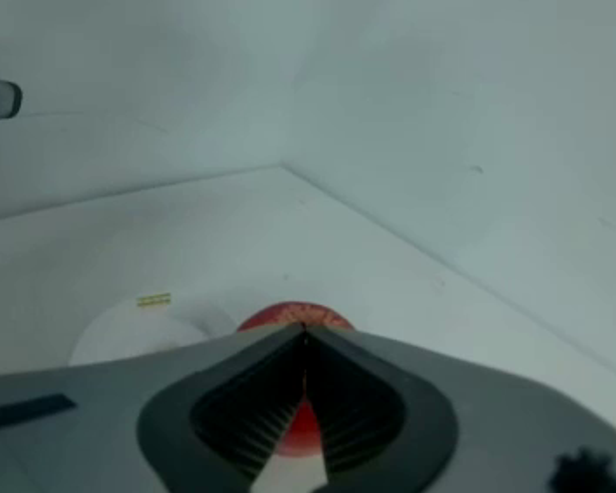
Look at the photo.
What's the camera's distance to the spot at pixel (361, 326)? Roughly 11 inches.
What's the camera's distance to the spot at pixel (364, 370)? Roughly 3 inches.
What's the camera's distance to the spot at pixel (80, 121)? Roughly 12 inches.
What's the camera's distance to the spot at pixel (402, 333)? Roughly 11 inches.
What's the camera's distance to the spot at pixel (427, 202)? Roughly 15 inches.
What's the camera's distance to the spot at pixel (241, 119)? Roughly 19 inches.
